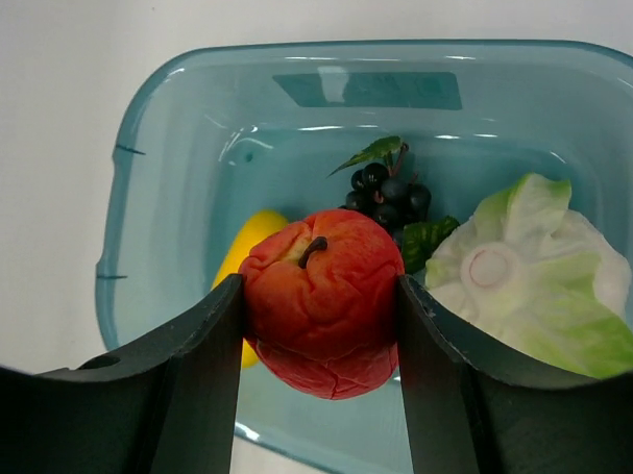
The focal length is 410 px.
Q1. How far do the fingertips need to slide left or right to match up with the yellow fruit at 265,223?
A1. left by 5 centimeters

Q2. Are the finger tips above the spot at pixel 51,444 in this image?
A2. yes

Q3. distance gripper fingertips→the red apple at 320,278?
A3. 2 centimeters

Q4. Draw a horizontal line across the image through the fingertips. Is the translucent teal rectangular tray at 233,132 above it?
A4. yes

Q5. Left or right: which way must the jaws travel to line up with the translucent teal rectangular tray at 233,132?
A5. left

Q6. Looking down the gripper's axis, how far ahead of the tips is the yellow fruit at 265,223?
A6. 12 centimeters

